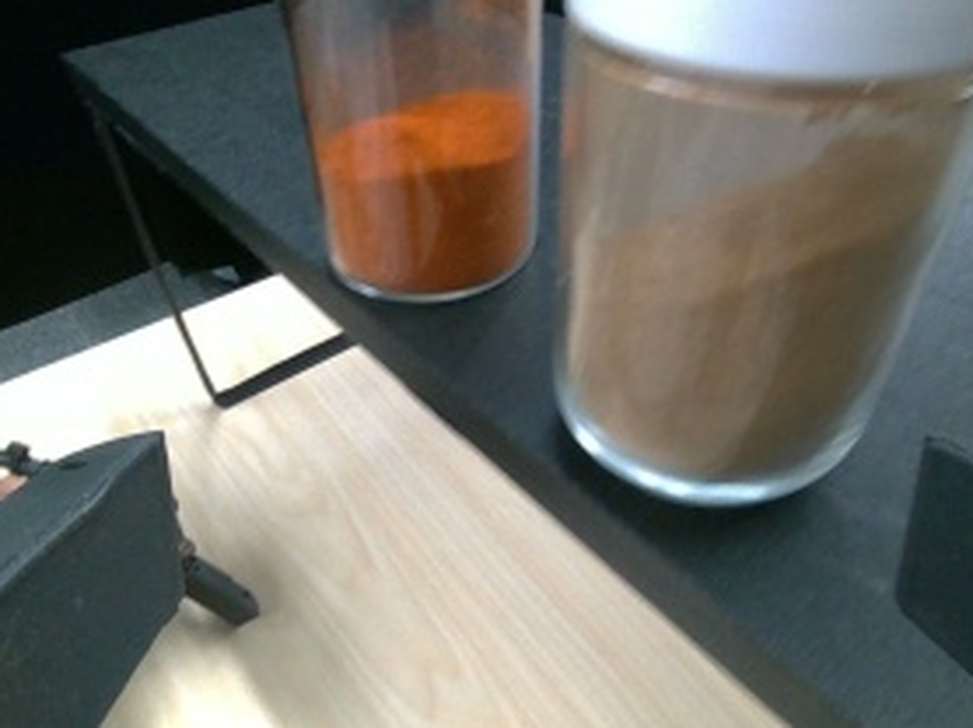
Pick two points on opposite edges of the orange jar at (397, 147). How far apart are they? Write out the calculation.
Actual span ~ 5.3 cm
Edges: (313, 147), (533, 147)
Apparent span = 533 - 313 = 220 px
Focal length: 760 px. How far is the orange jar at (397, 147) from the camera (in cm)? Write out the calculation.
Distance from the camera = focal length * actual span / apparent span = 760 * 5.3 / 220 = 18.3 cm
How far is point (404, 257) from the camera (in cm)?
18.5
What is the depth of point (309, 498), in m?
0.411
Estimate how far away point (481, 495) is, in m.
0.408
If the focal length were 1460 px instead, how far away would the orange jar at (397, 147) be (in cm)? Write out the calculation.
Distance from the camera = focal length * actual span / apparent span = 1460 * 5.3 / 220 = 35.2 cm
